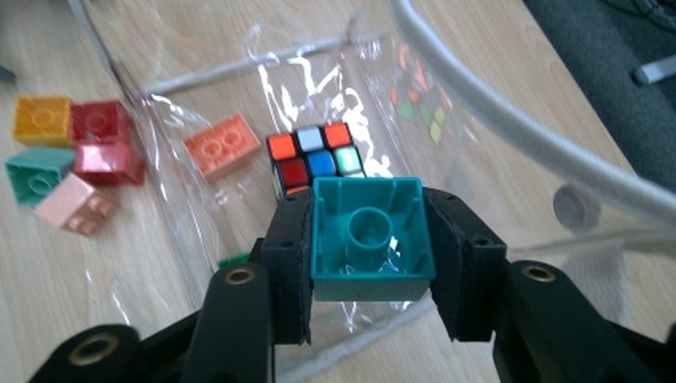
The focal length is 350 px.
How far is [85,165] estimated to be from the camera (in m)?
0.223

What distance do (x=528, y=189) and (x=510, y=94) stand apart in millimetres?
96

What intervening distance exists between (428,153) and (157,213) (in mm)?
224

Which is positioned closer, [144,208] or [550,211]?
[144,208]

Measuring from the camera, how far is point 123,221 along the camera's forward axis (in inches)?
9.69

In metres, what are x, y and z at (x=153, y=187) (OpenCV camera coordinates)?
(-0.136, -0.004, 0.256)

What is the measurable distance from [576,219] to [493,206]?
8.5 cm

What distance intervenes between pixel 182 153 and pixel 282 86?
0.099 m

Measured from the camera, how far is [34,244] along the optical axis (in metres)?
0.232

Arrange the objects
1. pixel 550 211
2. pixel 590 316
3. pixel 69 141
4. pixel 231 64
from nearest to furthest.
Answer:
pixel 590 316
pixel 69 141
pixel 231 64
pixel 550 211

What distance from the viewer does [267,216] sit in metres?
0.265

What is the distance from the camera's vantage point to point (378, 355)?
25.4 cm

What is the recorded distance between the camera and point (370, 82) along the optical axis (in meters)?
0.313

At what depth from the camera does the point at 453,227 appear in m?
0.080

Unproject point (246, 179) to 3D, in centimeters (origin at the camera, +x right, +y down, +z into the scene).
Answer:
(-7.0, -1.0, 27.0)

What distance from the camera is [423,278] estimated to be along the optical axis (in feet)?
0.283
